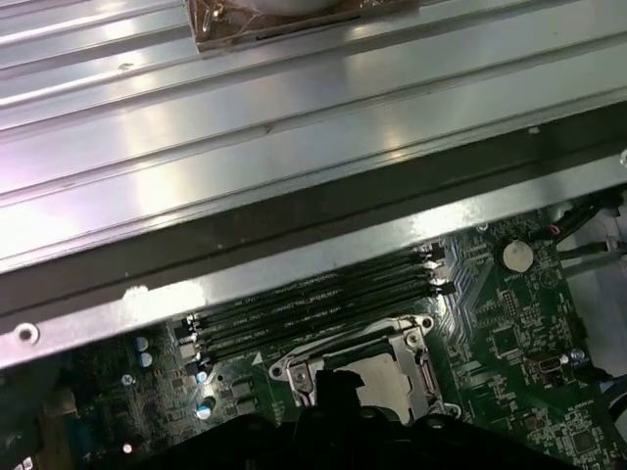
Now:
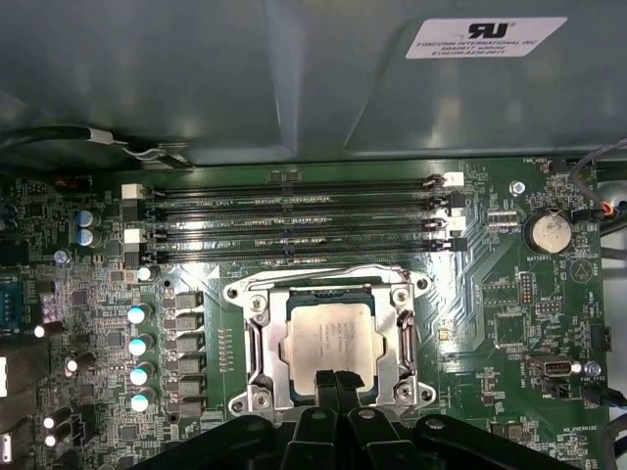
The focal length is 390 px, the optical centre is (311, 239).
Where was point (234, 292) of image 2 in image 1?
[278, 370]
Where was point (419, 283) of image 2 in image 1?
[424, 323]
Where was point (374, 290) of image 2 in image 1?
[390, 339]
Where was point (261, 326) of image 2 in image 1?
[307, 393]
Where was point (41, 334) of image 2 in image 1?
[129, 450]
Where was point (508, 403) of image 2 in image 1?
[520, 401]
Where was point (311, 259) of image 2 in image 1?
[333, 327]
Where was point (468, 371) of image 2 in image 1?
[481, 383]
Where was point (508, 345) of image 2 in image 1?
[507, 353]
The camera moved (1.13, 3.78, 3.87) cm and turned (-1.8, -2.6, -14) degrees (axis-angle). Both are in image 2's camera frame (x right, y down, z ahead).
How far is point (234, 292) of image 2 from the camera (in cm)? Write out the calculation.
In image 1: (278, 370)
Lens distortion: small
With the camera's turn undone = (278, 370) rotated by (1.8, 2.6, 14) degrees = (267, 347)
Shift in y = 347 - 292 = 55 px
Pixels from centre = 347 - 239 = 108 px
Depth = (focal length × move down - pixels from centre × move ahead) / shift = (390 × 3.78 - 108 × 3.87) / 55 = (1474.2 - 417.96) / 55 = 1056.24 / 55 = 19.2 cm
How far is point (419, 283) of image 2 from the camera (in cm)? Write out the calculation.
In image 1: (424, 323)
Lens distortion: small
With the camera's turn undone = (424, 323) rotated by (1.8, 2.6, 14) degrees = (420, 338)
Shift in y = 338 - 283 = 55 px
Pixels from centre = 338 - 239 = 99 px
Depth = (focal length × move down - pixels from centre × move ahead) / shift = (390 × 3.78 - 99 × 3.87) / 55 = (1474.2 - 383.13) / 55 = 1091.07 / 55 = 19.8 cm
